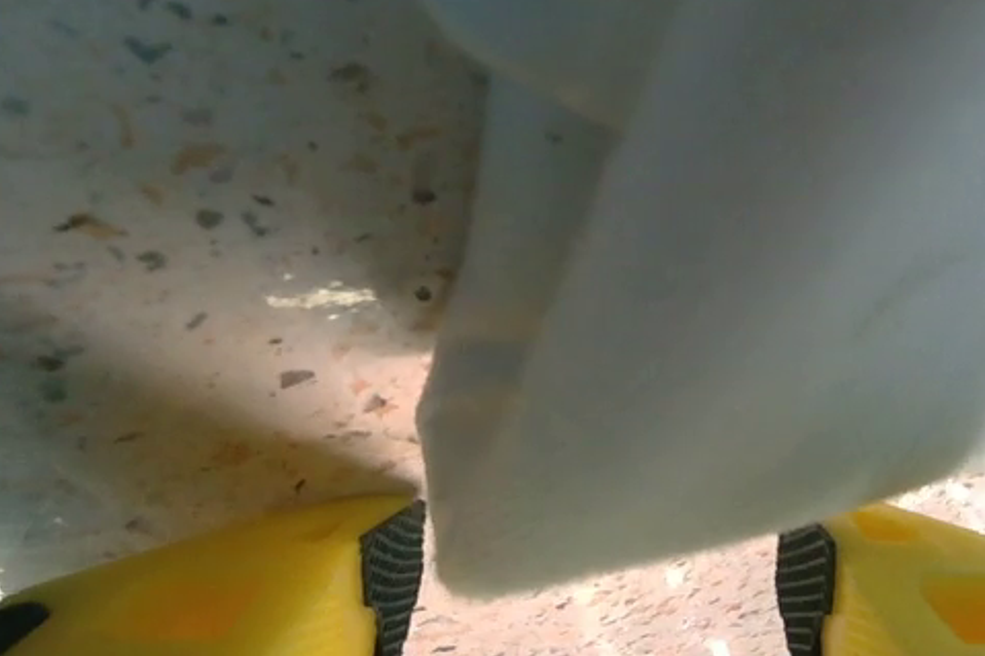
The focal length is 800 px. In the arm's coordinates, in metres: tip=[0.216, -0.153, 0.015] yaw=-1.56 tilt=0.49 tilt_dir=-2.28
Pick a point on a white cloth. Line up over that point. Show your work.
White cloth: at (850, 27)
Spot straight below the gripper: (565, 470)
Error right in the image ≈ 0.021 m
Error up in the image ≈ 0.060 m
Image right, in the arm's axes = (cos(yaw), sin(yaw)) = (cos(-1.56), sin(-1.56)) = (0.011, -1.000)
Image up, in the arm's axes = (-sin(yaw), cos(yaw)) = (1.000, 0.011)
Move = error right × image right + error up × image up = 0.021 × (0.011, -1.000) + 0.060 × (1.000, 0.011) = (0.060, -0.020) m
Target = tip + move = (0.216, -0.153) + (0.060, -0.020) = (0.276, -0.173) m
Distance to move = √(0.060² + (-0.020)²) = 0.063 m
Lined up before the move (within 0.02 m)? 0.063 ≥ 0.02, so no
